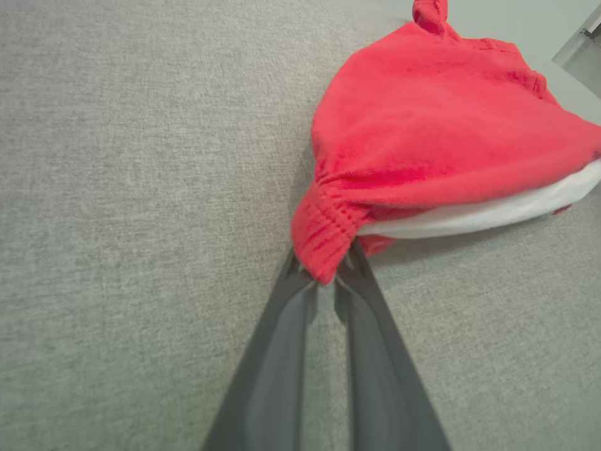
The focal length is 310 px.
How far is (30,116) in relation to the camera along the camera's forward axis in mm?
124

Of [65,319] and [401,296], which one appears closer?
[65,319]

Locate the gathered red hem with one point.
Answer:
(322, 250)

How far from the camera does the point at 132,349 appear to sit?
97 millimetres

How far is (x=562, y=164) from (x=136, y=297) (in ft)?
0.703

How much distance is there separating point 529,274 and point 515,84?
7.54 inches

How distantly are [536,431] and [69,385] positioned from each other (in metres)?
0.181

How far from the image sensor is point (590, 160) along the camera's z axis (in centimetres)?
17.2

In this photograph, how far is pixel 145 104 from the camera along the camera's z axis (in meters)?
0.143

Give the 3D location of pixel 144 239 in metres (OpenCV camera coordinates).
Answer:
(-0.056, 0.005, 0.113)

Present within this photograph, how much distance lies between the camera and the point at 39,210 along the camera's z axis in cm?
10.7

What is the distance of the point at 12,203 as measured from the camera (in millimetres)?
106

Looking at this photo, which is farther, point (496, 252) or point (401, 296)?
point (496, 252)

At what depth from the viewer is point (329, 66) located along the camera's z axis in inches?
8.07

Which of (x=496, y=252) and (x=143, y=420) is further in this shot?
(x=496, y=252)

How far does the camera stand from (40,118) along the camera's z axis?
124mm

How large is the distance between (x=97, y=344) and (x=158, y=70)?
0.132m

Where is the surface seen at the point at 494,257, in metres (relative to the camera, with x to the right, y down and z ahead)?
(0.105, 0.017, 0.159)
